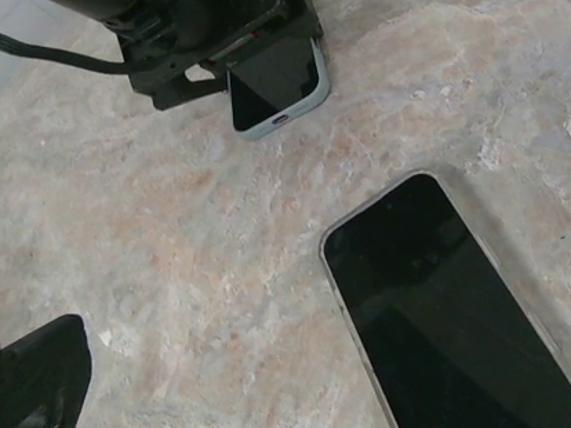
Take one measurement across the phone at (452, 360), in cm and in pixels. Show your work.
Physical span ≈ 7.0 cm
Edges: (384, 404), (525, 314)
Span in the image = √((525 − 384)² + (404 − 314)²) = 167 px
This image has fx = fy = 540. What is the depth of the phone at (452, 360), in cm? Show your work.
Distance = focal length × physical span ÷ span in the image = 540 × 7.0 ÷ 167 = 22.6 cm
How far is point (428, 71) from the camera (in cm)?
31.8
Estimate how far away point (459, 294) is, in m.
0.235
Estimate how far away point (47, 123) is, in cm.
52.4
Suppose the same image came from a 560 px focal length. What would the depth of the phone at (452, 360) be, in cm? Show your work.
Distance = focal length × physical span ÷ span in the image = 560 × 7.0 ÷ 167 = 23.5 cm
